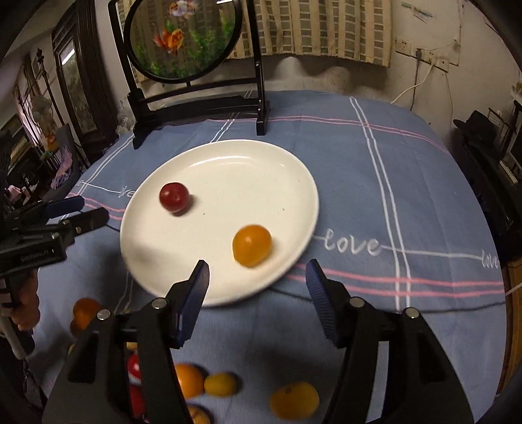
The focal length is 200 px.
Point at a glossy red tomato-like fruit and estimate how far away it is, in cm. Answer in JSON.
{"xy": [175, 196], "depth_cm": 23.4}
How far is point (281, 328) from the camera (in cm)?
16.0
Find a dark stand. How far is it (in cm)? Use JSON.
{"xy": [149, 119], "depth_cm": 45.8}
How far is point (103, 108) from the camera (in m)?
0.999
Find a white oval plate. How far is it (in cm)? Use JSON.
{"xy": [240, 183], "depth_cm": 28.4}
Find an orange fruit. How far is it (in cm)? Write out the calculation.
Position in the image: (253, 240)
Endpoints: (236, 260), (267, 229)
Apparent span = sqrt((267 - 236)**2 + (260 - 229)**2) = 44 px
Real span ~ 4.3 cm
Depth = focal length * real span / apparent span = 200 * 4.3 / 44 = 19.5 cm
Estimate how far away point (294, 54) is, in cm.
74.5
